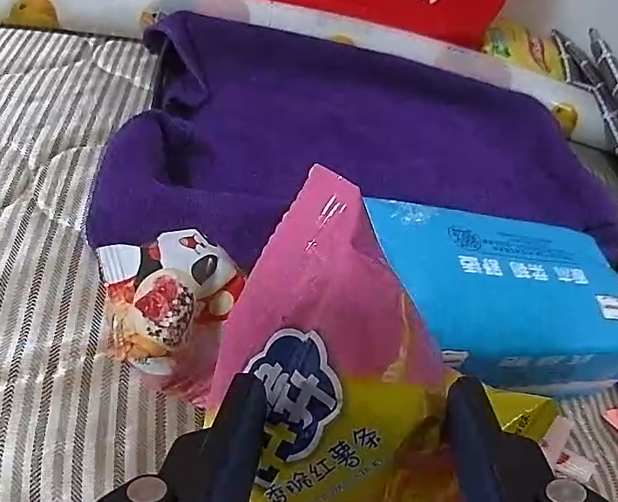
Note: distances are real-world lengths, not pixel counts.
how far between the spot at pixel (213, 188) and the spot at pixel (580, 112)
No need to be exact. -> 401 mm.
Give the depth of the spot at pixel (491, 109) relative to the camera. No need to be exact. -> 453 mm.
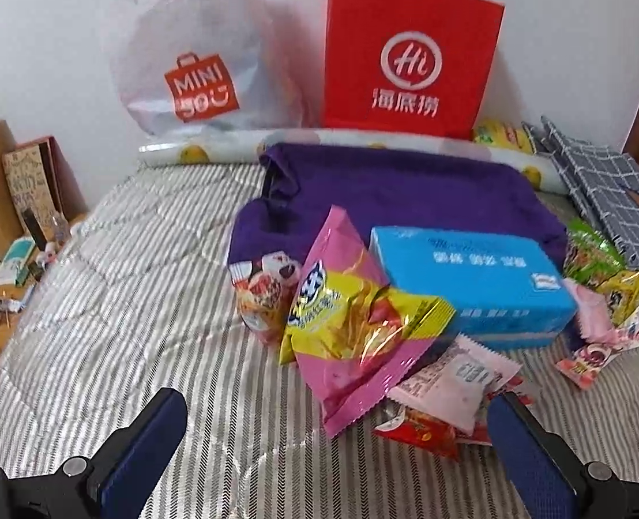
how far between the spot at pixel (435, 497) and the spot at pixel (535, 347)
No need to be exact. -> 160 mm.
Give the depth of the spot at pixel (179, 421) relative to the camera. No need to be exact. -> 95 mm.
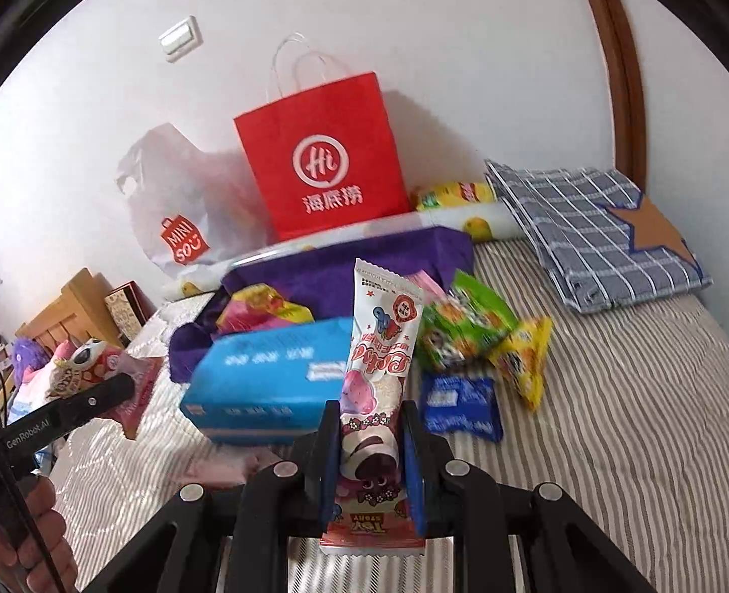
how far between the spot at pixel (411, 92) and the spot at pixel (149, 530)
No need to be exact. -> 590 mm.
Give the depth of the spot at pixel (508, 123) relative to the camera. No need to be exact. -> 454 mm.
